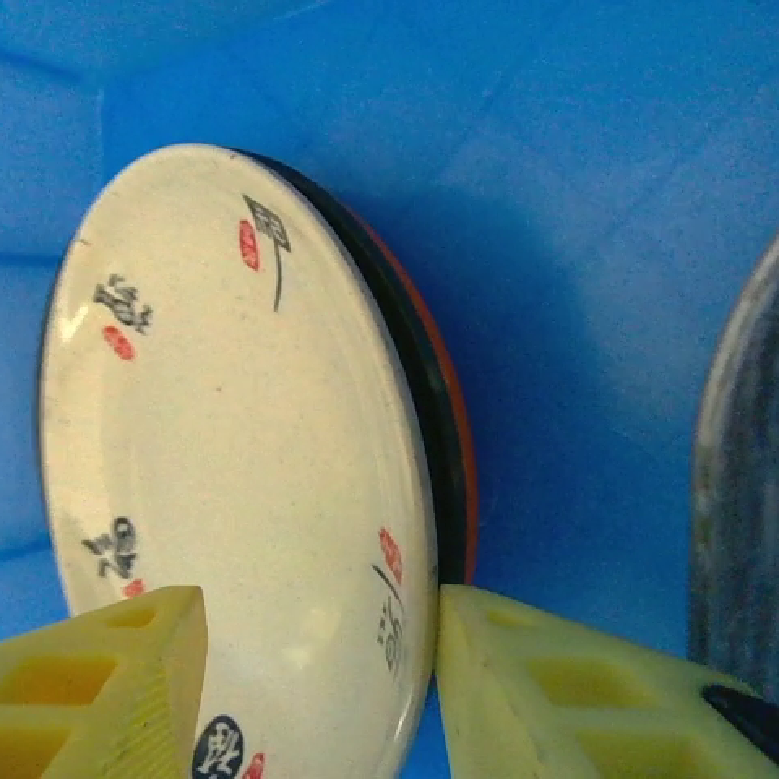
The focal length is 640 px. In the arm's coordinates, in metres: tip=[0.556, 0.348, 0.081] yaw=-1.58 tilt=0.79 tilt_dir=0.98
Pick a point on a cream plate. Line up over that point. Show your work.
Cream plate: pixel (234, 438)
Where the gripper would land: (479, 538)
Error right in the picture ~ -0.055 m
Error up in the picture ~ 0.017 m
Picture right, in the arm's axes = (cos(yaw), sin(yaw)) = (cos(-1.58), sin(-1.58)) = (-0.009, -1.000)
Picture up, in the arm's axes = (-sin(yaw), cos(yaw)) = (1.000, -0.009)
Move = error right * picture right + error up * picture up = -0.055 * (-0.009, -1.000) + 0.017 * (1.000, -0.009) = (0.017, 0.055) m
New position = tip + move = (0.556, 0.348) + (0.017, 0.055) = (0.573, 0.403) m
Distance to move = sqrt(0.017**2 + 0.055**2) = 0.058 m
Lined up before moving (within 0.02 m)? 0.058 >= 0.02, so no
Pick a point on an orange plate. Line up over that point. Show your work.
Orange plate: pixel (464, 487)
Where the gripper would land: (479, 538)
Error right in the picture ~ 0.011 m (measured parallel to the ground, though from here the point appears left of the landing spot)
Error up in the picture ~ 0.017 m
Picture right, in the arm's axes = (cos(yaw), sin(yaw)) = (cos(-1.58), sin(-1.58)) = (-0.009, -1.000)
Picture up, in the arm's axes = (-sin(yaw), cos(yaw)) = (1.000, -0.009)
Move = error right * picture right + error up * picture up = 0.011 * (-0.009, -1.000) + 0.017 * (1.000, -0.009) = (0.017, -0.011) m
New position = tip + move = (0.556, 0.348) + (0.017, -0.011) = (0.573, 0.337) m
Distance to move = sqrt(0.017**2 + (-0.011)**2) = 0.02025 m
Lined up before moving (within 0.02 m)? 0.02025 >= 0.02, so no
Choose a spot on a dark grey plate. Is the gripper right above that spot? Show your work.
Dark grey plate: pixel (770, 471)
Where the gripper would land: (479, 538)
Error right in the picture ~ 0.052 m
Error up in the picture ~ 0.024 m
Picture right, in the arm's axes = (cos(yaw), sin(yaw)) = (cos(-1.58), sin(-1.58)) = (-0.009, -1.000)
Picture up, in the arm's axes = (-sin(yaw), cos(yaw)) = (1.000, -0.009)
Move = error right * picture right + error up * picture up = 0.052 * (-0.009, -1.000) + 0.024 * (1.000, -0.009) = (0.024, -0.052) m
New position = tip + move = (0.556, 0.348) + (0.024, -0.052) = (0.580, 0.296) m
Distance to move = sqrt(0.024**2 + (-0.052)**2) = 0.057 m
Lined up (within 0.02 m)? 0.057 >= 0.02, so no
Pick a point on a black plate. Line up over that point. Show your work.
Black plate: pixel (437, 406)
Where the gripper would land: (479, 538)
Error right in the picture ~ 0.008 m (measured parallel to the ground, though from here the point appears left of the landing spot)
Error up in the picture ~ 0.030 m
Picture right, in the arm's axes = (cos(yaw), sin(yaw)) = (cos(-1.58), sin(-1.58)) = (-0.009, -1.000)
Picture up, in the arm's axes = (-sin(yaw), cos(yaw)) = (1.000, -0.009)
Move = error right * picture right + error up * picture up = 0.008 * (-0.009, -1.000) + 0.030 * (1.000, -0.009) = (0.030, -0.008) m
New position = tip + move = (0.556, 0.348) + (0.030, -0.008) = (0.586, 0.340) m
Distance to move = sqrt(0.030**2 + (-0.008)**2) = 0.031 m
Lined up before moving (within 0.02 m)? 0.031 >= 0.02, so no
